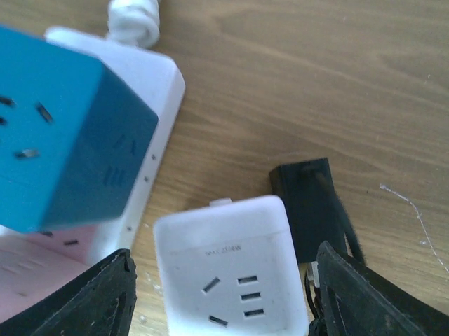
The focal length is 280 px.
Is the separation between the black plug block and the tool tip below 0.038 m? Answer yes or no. no
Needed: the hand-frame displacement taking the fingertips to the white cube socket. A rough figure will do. 0.00 m right, 0.01 m down and 0.01 m forward
